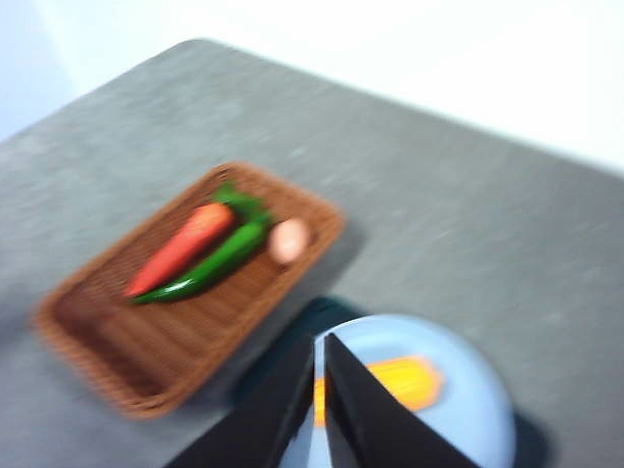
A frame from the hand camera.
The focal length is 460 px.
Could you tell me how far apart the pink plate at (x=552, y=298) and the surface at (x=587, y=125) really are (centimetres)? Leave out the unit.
no pink plate in view

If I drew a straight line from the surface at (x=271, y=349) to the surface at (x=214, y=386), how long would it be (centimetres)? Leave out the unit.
6.6

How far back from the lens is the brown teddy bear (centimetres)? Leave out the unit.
brown teddy bear not found

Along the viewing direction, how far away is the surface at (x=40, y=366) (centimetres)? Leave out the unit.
48.6

